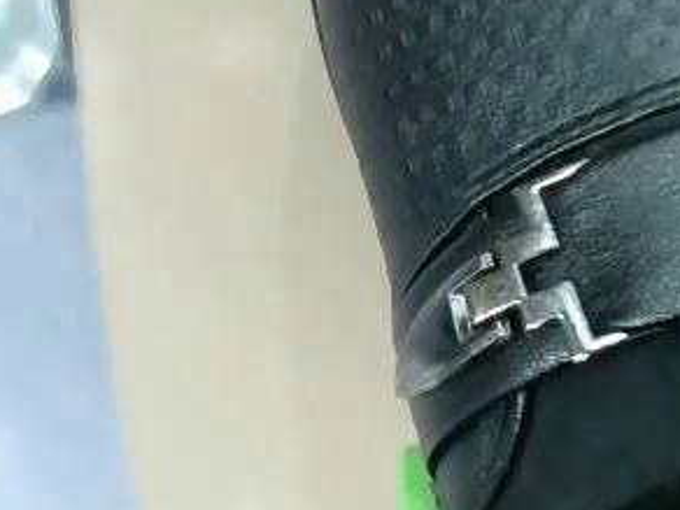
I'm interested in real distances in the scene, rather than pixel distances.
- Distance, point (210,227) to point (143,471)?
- 92 mm.
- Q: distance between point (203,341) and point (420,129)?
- 157 mm.
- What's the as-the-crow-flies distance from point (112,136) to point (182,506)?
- 130 mm.
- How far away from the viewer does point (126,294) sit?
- 254 mm.
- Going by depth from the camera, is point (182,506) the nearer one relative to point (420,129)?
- Nope.
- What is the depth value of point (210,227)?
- 247 mm.
